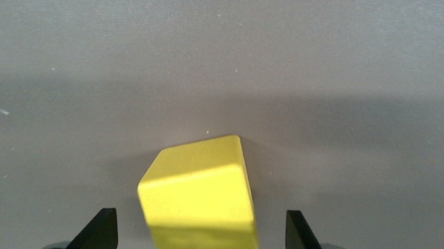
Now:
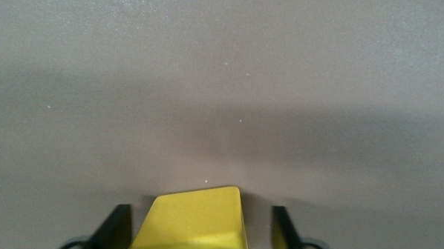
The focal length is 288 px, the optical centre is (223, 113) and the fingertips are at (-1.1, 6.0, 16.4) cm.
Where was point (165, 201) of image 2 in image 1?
[169, 152]
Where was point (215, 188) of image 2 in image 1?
[216, 138]
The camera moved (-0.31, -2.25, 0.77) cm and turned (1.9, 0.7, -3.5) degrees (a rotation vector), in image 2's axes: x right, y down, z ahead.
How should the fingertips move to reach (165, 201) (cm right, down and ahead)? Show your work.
Match in image 1: (169, 152)
Lens distortion: small
With the camera's turn undone = (169, 152) rotated by (-1.9, -0.7, 3.5) degrees = (162, 158)
Shift in y = 158 - 201 = -43 px
Pixels from centre = 158 - 113 = 45 px
Depth = (focal length * move down - pixels from centre * move ahead) / shift = (288 * (-2.25) - 45 * 0.77) / (-43) = (-648 - 34.65) / (-43) = -682.65 / (-43) = 15.9 cm
Right of the camera = (x - centre x) * depth / focal length = (165 - 223) * 15.9 / 288 = -3.2 cm
Down from the camera = (y - centre y) * depth / focal length = (201 - 113) * 15.9 / 288 = 4.9 cm
From the fingertips = (right, down, depth) - fingertips = (-3.2, 4.9, 15.9) - (-1.1, 6.0, 16.4) = (-2.1, -1.1, -0.5) cm
Is that point where the fingertips would close? maybe
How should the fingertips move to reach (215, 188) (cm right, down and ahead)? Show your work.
Match in image 1: (216, 138)
Lens distortion: small
With the camera's turn undone = (216, 138) rotated by (-1.9, -0.7, 3.5) degrees = (211, 147)
Shift in y = 147 - 188 = -41 px
Pixels from centre = 147 - 113 = 34 px
Depth = (focal length * move down - pixels from centre * move ahead) / shift = (288 * (-2.25) - 34 * 0.77) / (-41) = (-648 - 26.18) / (-41) = -674.18 / (-41) = 16.4 cm
Right of the camera = (x - centre x) * depth / focal length = (215 - 223) * 16.4 / 288 = -0.5 cm
Down from the camera = (y - centre y) * depth / focal length = (188 - 113) * 16.4 / 288 = 4.3 cm
From the fingertips = (right, down, depth) - fingertips = (-0.5, 4.3, 16.4) - (-1.1, 6.0, 16.4) = (0.6, -1.7, 0.0) cm
Is that point where the fingertips would close? maybe
